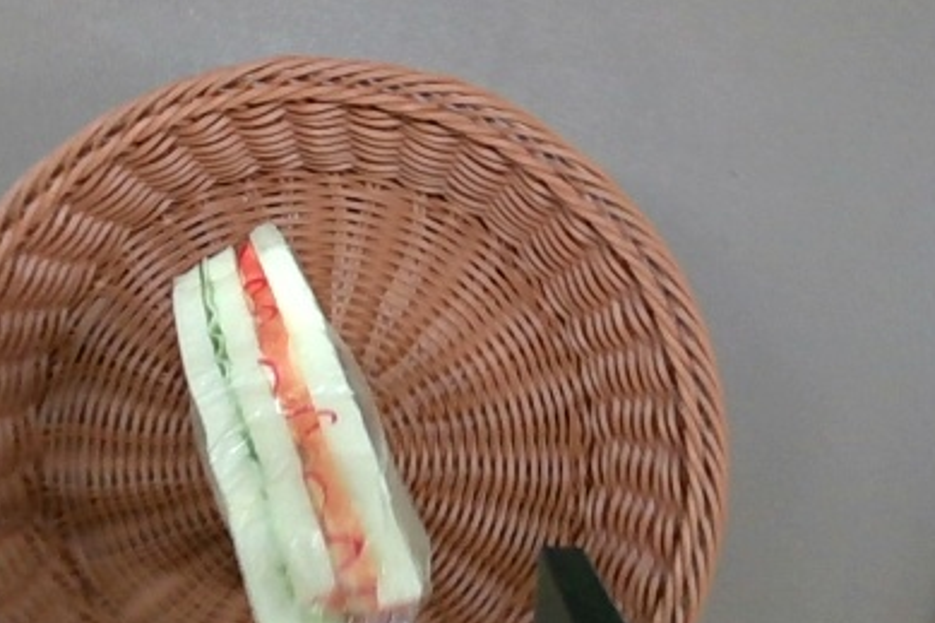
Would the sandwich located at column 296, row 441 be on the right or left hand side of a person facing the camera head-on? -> Right.
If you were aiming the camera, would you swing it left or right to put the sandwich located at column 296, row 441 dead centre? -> Left.
